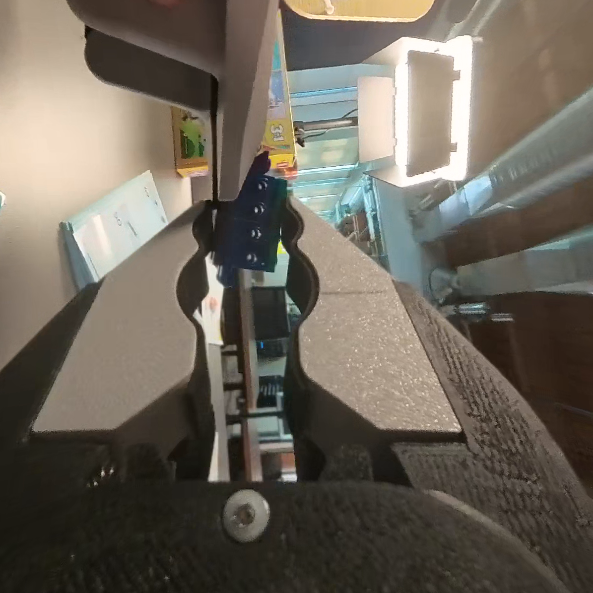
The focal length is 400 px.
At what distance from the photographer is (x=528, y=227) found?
13.509 feet

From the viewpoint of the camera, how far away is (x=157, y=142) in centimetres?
36.7

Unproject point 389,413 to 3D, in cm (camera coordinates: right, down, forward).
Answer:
(1.4, 1.8, 7.2)

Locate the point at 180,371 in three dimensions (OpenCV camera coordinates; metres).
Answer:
(-0.022, 0.013, 0.074)

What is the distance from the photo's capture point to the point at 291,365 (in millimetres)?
78

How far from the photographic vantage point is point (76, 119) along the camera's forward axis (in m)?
0.201

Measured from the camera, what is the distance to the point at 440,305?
16.639ft

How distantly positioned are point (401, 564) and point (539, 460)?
0.097ft

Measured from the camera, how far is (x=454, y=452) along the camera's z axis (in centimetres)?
6.8

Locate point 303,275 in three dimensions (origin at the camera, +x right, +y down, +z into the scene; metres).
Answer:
(0.001, -0.006, 0.102)

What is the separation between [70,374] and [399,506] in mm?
57

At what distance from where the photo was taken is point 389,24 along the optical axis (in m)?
1.959

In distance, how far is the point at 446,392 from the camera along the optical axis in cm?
7.6

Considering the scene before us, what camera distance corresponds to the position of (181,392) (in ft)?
0.234
